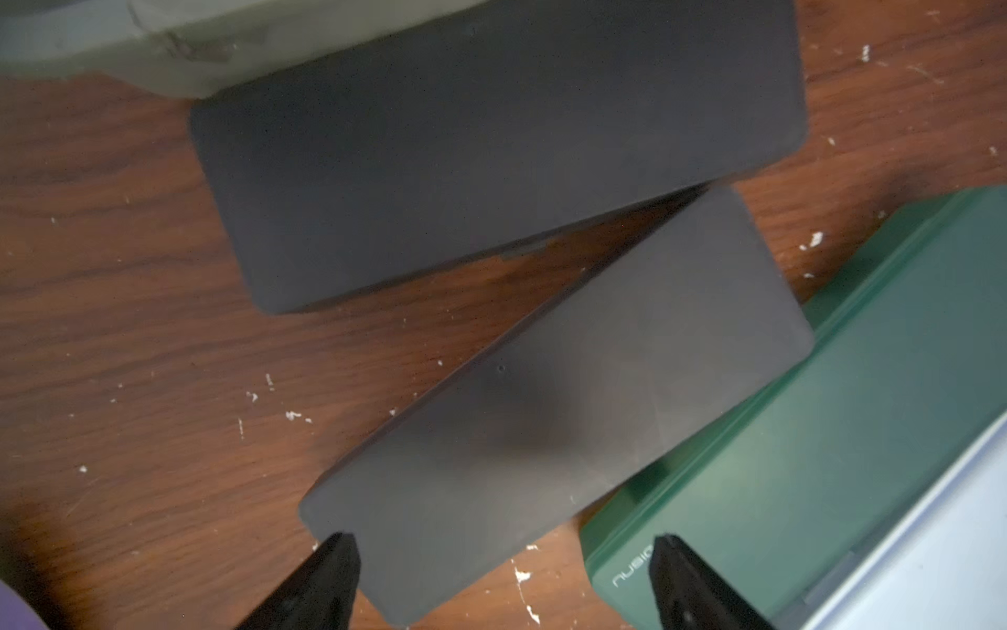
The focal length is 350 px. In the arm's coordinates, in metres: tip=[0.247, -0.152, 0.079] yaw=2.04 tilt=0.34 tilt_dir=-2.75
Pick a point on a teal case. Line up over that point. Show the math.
Teal case: pixel (781, 486)
Spot straight below the gripper: (500, 457)
Error right in the image ~ 0.108 m
Error up in the image ~ -0.011 m
Image right, in the arm's axes = (cos(yaw), sin(yaw)) = (cos(2.04), sin(2.04)) = (-0.452, 0.892)
Image up, in the arm's axes = (-sin(yaw), cos(yaw)) = (-0.892, -0.452)
Move = error right * image right + error up * image up = 0.108 * (-0.452, 0.892) + (-0.011) * (-0.892, -0.452) = (-0.039, 0.101) m
Goal = tip + move = (0.247, -0.152) + (-0.039, 0.101) = (0.208, -0.051) m
Length of the move = sqrt((-0.039)**2 + 0.101**2) = 0.108 m
Lined up to begin with (within 0.02 m)? 0.108 >= 0.02, so no
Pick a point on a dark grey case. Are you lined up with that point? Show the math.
Dark grey case: pixel (613, 373)
Spot straight below the gripper: (500, 457)
Error right in the image ~ 0.040 m
Error up in the image ~ 0.031 m
Image right, in the arm's axes = (cos(yaw), sin(yaw)) = (cos(2.04), sin(2.04)) = (-0.452, 0.892)
Image up, in the arm's axes = (-sin(yaw), cos(yaw)) = (-0.892, -0.452)
Move = error right * image right + error up * image up = 0.040 * (-0.452, 0.892) + 0.031 * (-0.892, -0.452) = (-0.046, 0.022) m
Goal = tip + move = (0.247, -0.152) + (-0.046, 0.022) = (0.201, -0.130) m
Length of the move = sqrt((-0.046)**2 + 0.022**2) = 0.051 m
Lined up (within 0.02 m)? 0.051 >= 0.02, so no
